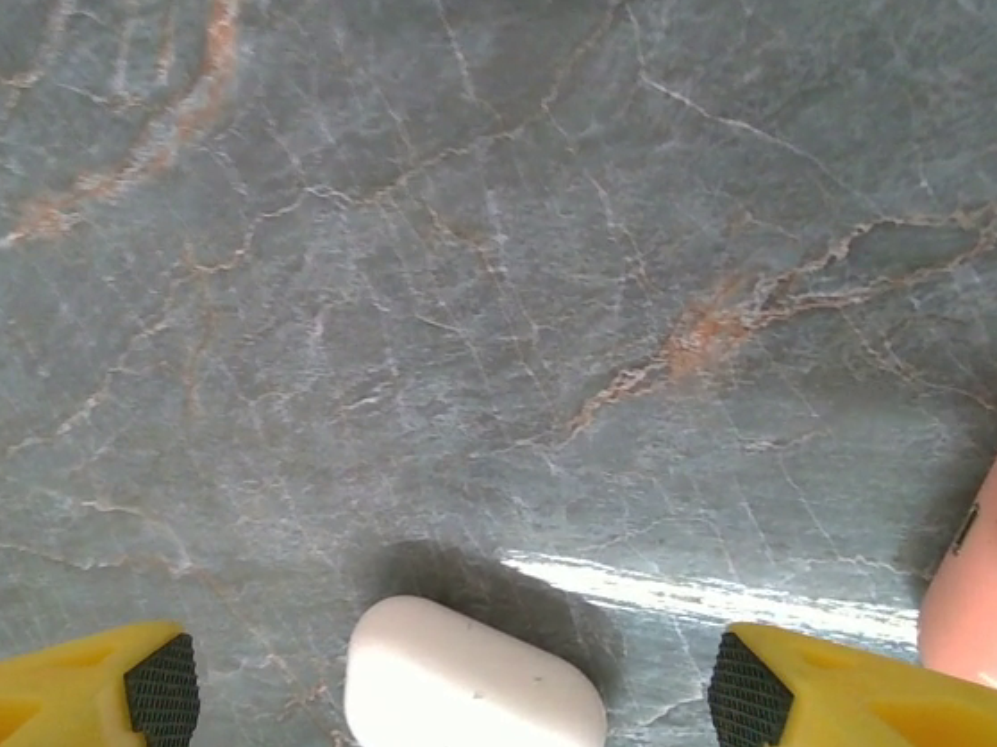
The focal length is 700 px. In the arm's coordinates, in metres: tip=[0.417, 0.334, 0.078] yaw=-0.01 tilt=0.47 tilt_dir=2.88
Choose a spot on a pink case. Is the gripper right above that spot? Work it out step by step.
Pink case: pixel (971, 594)
Spot straight below the gripper: (575, 483)
Offset right in the image ≈ 0.065 m
Offset up in the image ≈ 0.001 m
Image right, in the arm's axes = (cos(yaw), sin(yaw)) = (cos(-0.01), sin(-0.01)) = (1.000, -0.010)
Image up, in the arm's axes = (-sin(yaw), cos(yaw)) = (0.010, 1.000)
Move = offset right × image right + offset up × image up = 0.065 × (1.000, -0.010) + 0.001 × (0.010, 1.000) = (0.065, 0.000) m
New position = tip + move = (0.417, 0.334) + (0.065, 0.000) = (0.482, 0.334) m
Length of the move = √(0.065² + 0.000²) = 0.065 m
Lined up (within 0.02 m)? 0.065 ≥ 0.02, so no
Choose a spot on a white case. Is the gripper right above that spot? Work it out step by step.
White case: pixel (477, 706)
Spot straight below the gripper: (575, 483)
Offset right in the image ≈ -0.012 m
Offset up in the image ≈ -0.046 m
Image right, in the arm's axes = (cos(yaw), sin(yaw)) = (cos(-0.01), sin(-0.01)) = (1.000, -0.010)
Image up, in the arm's axes = (-sin(yaw), cos(yaw)) = (0.010, 1.000)
Move = offset right × image right + offset up × image up = -0.012 × (1.000, -0.010) + (-0.046) × (0.010, 1.000) = (-0.012, -0.046) m
New position = tip + move = (0.417, 0.334) + (-0.012, -0.046) = (0.405, 0.288) m
Length of the move = √((-0.012)² + (-0.046)²) = 0.048 m
Lined up (within 0.02 m)? 0.048 ≥ 0.02, so no
